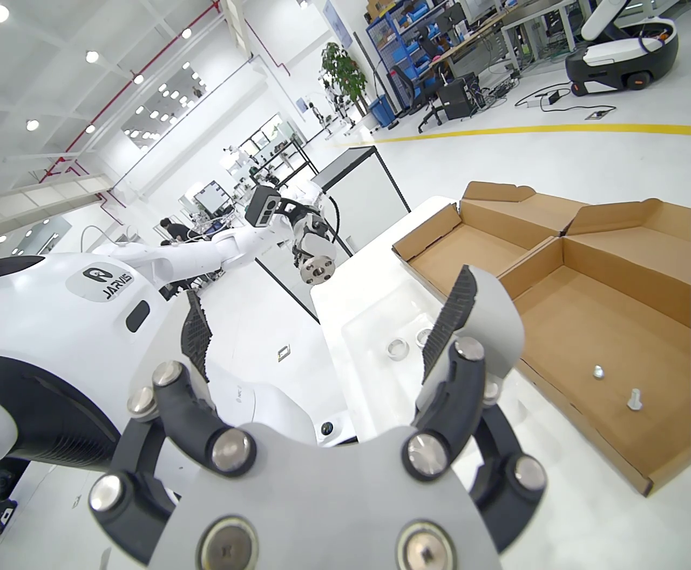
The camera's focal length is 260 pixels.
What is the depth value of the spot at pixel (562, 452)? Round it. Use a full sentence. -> The estimated depth of the spot at pixel (562, 452) from the camera is 30 centimetres.
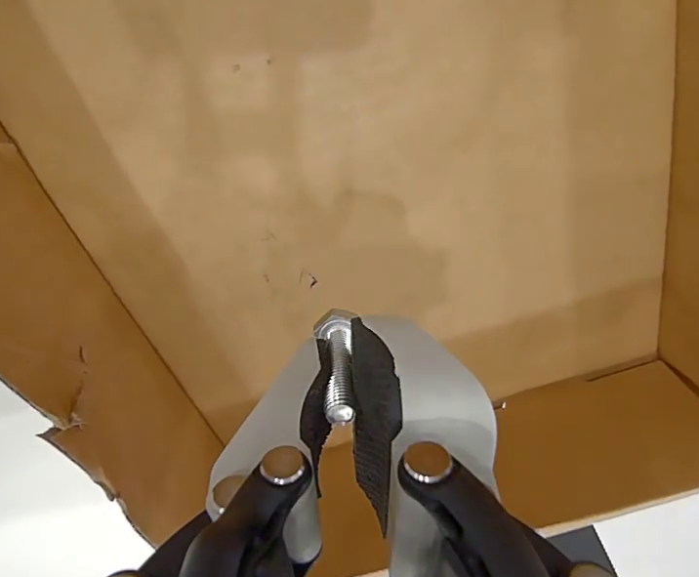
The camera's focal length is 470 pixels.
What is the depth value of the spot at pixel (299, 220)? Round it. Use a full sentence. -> The estimated depth of the spot at pixel (299, 220) from the camera is 17 centimetres.
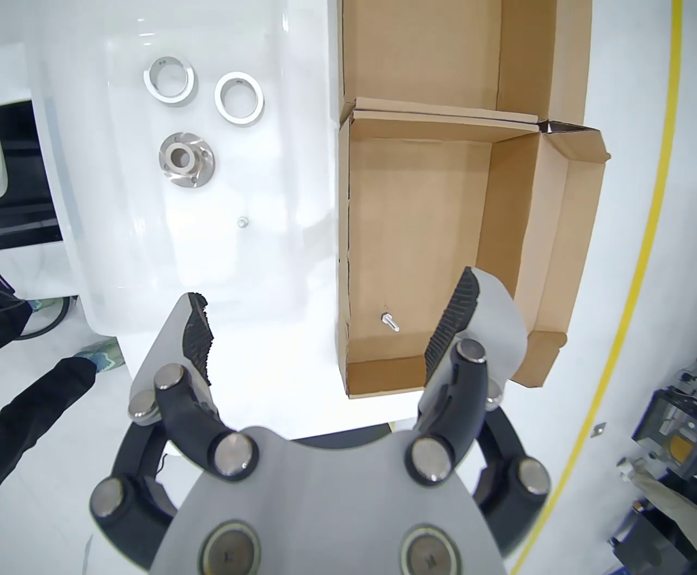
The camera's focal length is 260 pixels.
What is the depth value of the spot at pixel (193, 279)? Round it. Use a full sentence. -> The estimated depth of the spot at pixel (193, 279) from the camera is 32 centimetres.
